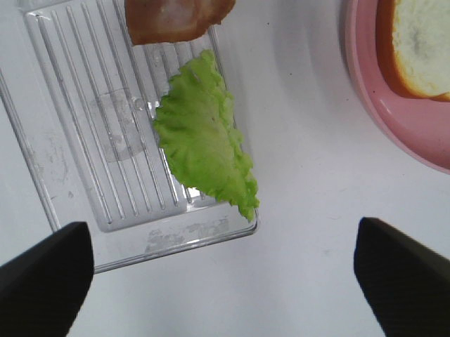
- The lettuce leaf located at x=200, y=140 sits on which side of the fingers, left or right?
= left
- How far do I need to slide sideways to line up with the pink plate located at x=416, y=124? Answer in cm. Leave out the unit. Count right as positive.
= +14.7
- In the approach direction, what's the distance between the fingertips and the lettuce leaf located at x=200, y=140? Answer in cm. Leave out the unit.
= 14.1
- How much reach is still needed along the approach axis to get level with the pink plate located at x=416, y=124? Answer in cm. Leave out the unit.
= 15.0
